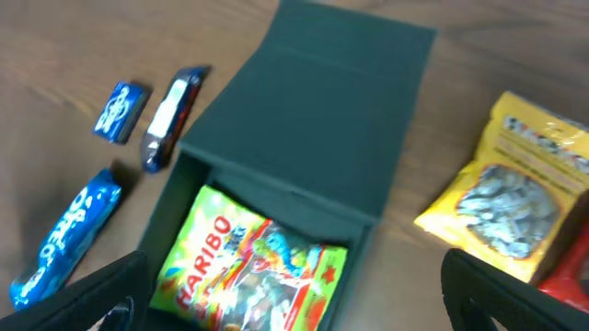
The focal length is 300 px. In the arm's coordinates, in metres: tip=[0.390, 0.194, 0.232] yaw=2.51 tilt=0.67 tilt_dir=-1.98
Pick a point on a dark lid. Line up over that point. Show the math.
Dark lid: pixel (301, 125)
Spot straight below the gripper: (328, 245)
Error right in the image ~ -0.024 m
Error up in the image ~ 0.120 m
Image right, in the arm's axes = (cos(yaw), sin(yaw)) = (cos(2.51), sin(2.51)) = (-0.807, 0.590)
Image up, in the arm's axes = (-sin(yaw), cos(yaw)) = (-0.590, -0.807)
Move = error right * image right + error up * image up = -0.024 * (-0.807, 0.590) + 0.120 * (-0.590, -0.807) = (-0.051, -0.111) m
New position = tip + move = (0.390, 0.194) + (-0.051, -0.111) = (0.339, 0.083) m
Distance to move = sqrt((-0.051)**2 + (-0.111)**2) = 0.122 m
Already lined up (within 0.02 m)? 0.122 >= 0.02, so no
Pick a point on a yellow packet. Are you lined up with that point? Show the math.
Yellow packet: pixel (498, 214)
Spot straight below the gripper: (328, 245)
Error right in the image ~ 0.162 m
Error up in the image ~ 0.031 m
Image right, in the arm's axes = (cos(yaw), sin(yaw)) = (cos(2.51), sin(2.51)) = (-0.807, 0.590)
Image up, in the arm's axes = (-sin(yaw), cos(yaw)) = (-0.590, -0.807)
Move = error right * image right + error up * image up = 0.162 * (-0.807, 0.590) + 0.031 * (-0.590, -0.807) = (-0.149, 0.071) m
New position = tip + move = (0.390, 0.194) + (-0.149, 0.071) = (0.241, 0.265) m
Distance to move = sqrt((-0.149)**2 + 0.071**2) = 0.165 m
Lined up (within 0.02 m)? 0.165 >= 0.02, so no
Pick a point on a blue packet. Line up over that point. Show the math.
Blue packet: pixel (66, 244)
Spot straight below the gripper: (328, 245)
Error right in the image ~ -0.295 m
Error up in the image ~ -0.003 m
Image right, in the arm's axes = (cos(yaw), sin(yaw)) = (cos(2.51), sin(2.51)) = (-0.807, 0.590)
Image up, in the arm's axes = (-sin(yaw), cos(yaw)) = (-0.590, -0.807)
Move = error right * image right + error up * image up = -0.295 * (-0.807, 0.590) + (-0.003) * (-0.590, -0.807) = (0.240, -0.172) m
New position = tip + move = (0.390, 0.194) + (0.240, -0.172) = (0.630, 0.022) m
Distance to move = sqrt(0.240**2 + (-0.172)**2) = 0.295 m
Already lined up (within 0.02 m)? 0.295 >= 0.02, so no
